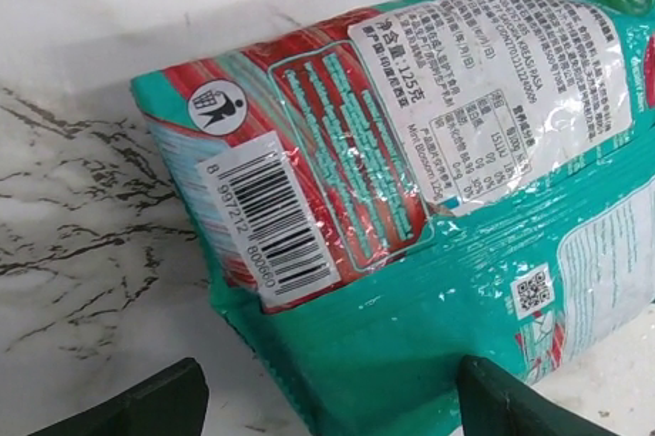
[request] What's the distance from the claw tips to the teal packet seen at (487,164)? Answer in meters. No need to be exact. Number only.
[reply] 0.07
